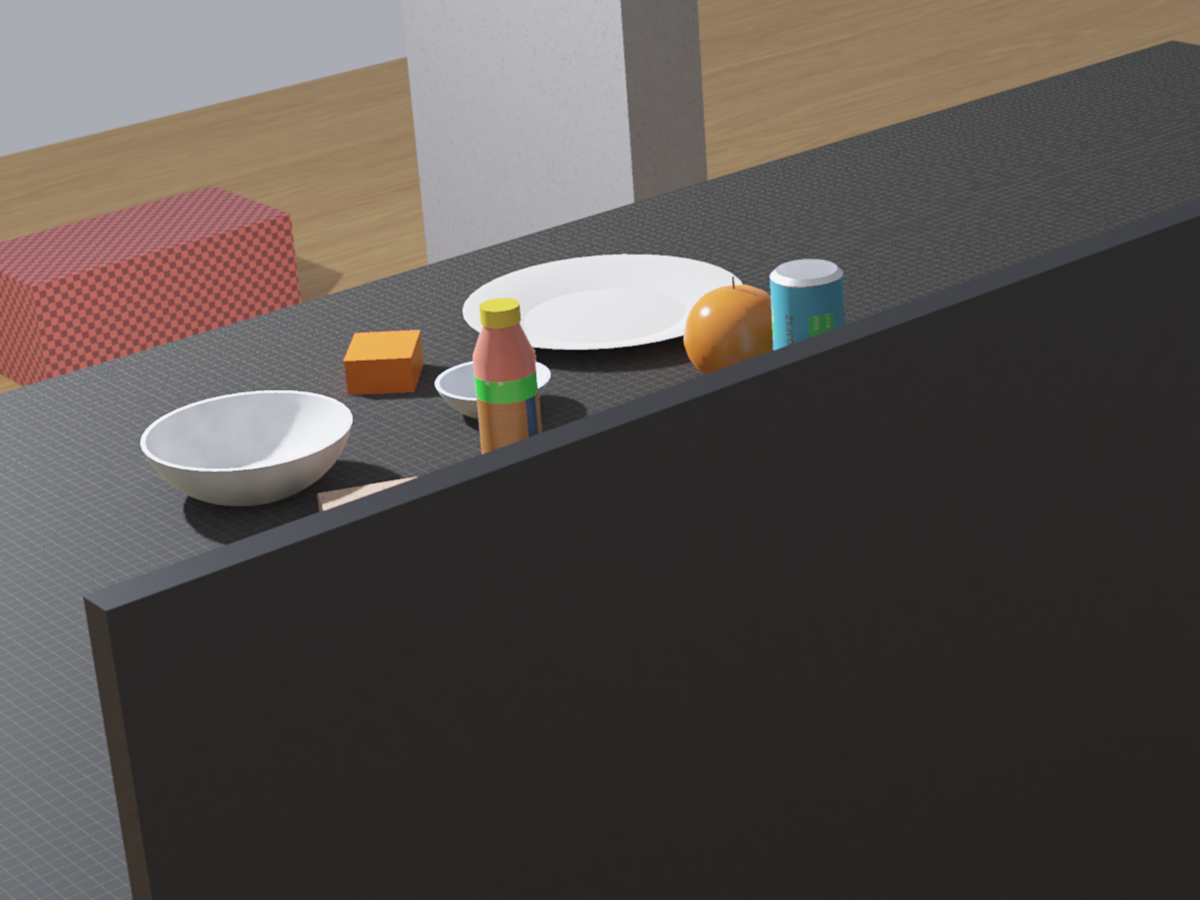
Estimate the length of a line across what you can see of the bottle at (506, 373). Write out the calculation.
Real span ~ 4.4 cm
Endpoints: (475, 377), (536, 371)
Span in pixels = sqrt((536 - 475)**2 + (377 - 371)**2) = 61 px
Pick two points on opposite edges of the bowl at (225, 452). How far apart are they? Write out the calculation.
Real span ~ 14.4 cm
Endpoints: (150, 463), (348, 435)
Span in pixels = sqrt((348 - 150)**2 + (463 - 435)**2) = 200 px
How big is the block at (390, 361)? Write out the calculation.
Real span ~ 6.4 cm
Endpoints: (344, 364), (422, 360)
Span in pixels = sqrt((422 - 344)**2 + (364 - 360)**2) = 78 px
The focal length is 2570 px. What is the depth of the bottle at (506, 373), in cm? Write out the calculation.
Depth = focal length * real span / span in pixels = 2570 * 4.4 / 61 = 185.4 cm
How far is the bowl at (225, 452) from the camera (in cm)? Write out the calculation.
Depth = focal length * real span / span in pixels = 2570 * 14.4 / 200 = 185.0 cm
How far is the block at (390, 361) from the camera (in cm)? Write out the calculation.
Depth = focal length * real span / span in pixels = 2570 * 6.4 / 78 = 210.9 cm
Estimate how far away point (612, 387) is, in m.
2.051
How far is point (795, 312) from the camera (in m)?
1.857
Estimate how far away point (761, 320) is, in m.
1.998
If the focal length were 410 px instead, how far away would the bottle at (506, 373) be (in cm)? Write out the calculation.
Depth = focal length * real span / span in pixels = 410 * 4.4 / 61 = 29.6 cm
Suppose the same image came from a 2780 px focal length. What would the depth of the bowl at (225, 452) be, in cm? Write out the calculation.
Depth = focal length * real span / span in pixels = 2780 * 14.4 / 200 = 200.2 cm
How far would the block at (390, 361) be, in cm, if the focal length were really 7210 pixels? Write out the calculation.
Depth = focal length * real span / span in pixels = 7210 * 6.4 / 78 = 591.6 cm
